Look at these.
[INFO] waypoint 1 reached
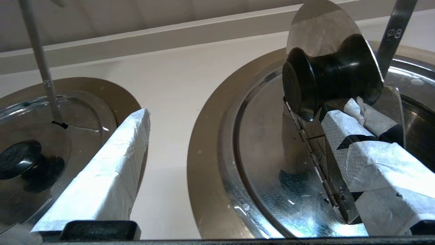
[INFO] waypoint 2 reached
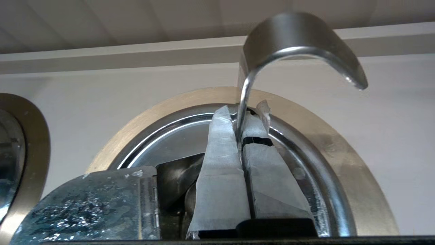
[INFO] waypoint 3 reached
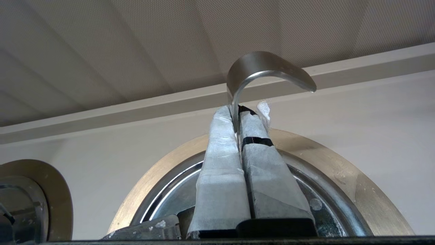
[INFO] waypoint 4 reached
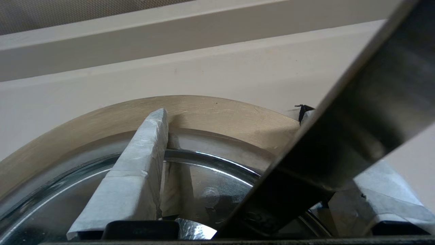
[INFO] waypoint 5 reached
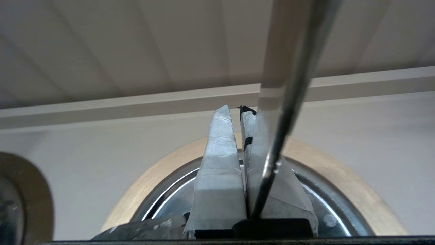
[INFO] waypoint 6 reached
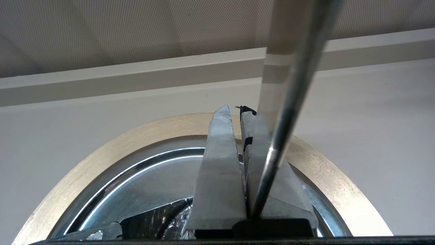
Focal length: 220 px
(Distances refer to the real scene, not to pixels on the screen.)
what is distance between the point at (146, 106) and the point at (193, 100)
~0.052 m

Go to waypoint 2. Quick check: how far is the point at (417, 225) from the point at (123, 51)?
~0.339 m

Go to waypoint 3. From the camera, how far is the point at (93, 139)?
~0.331 m

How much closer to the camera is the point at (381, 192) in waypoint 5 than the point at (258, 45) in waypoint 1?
0.089 m

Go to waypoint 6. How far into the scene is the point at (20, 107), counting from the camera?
~0.250 m

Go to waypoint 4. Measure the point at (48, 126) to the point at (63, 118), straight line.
~0.012 m

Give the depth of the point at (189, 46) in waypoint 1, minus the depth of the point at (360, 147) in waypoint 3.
0.107 m

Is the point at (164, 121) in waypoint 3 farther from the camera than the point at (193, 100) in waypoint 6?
Yep

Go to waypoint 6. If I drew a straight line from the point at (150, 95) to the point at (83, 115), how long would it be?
~0.076 m

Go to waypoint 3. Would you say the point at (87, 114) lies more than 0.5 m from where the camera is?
Nope

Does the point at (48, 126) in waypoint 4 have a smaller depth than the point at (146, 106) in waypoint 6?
Yep

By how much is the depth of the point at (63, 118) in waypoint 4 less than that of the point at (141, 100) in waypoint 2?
0.107 m

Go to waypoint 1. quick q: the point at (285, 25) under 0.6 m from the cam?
Yep

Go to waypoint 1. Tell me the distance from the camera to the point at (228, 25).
~0.309 m

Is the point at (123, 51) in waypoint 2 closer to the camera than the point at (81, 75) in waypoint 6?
Nope

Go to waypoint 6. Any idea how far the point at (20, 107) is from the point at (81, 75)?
~0.093 m

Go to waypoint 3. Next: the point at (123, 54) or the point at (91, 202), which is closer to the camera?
The point at (123, 54)

